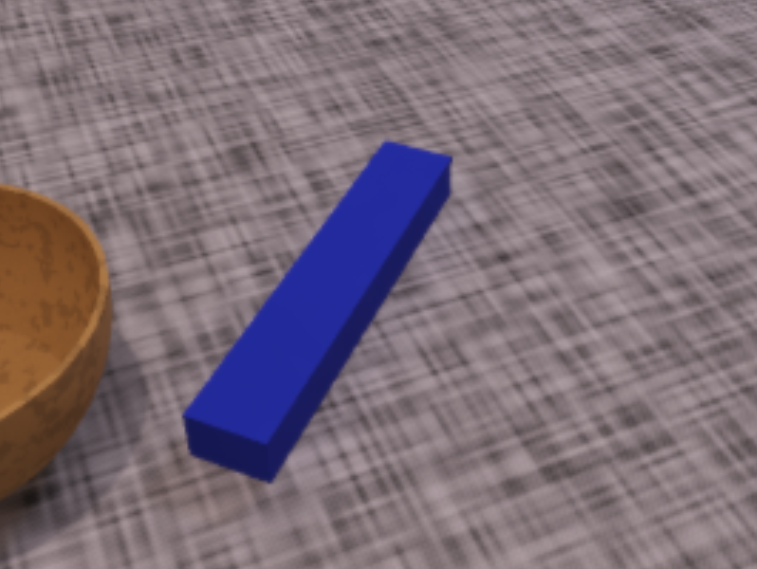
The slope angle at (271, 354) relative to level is 0 degrees.
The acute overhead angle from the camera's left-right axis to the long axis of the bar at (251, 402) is 66 degrees.
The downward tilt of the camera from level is 43 degrees.
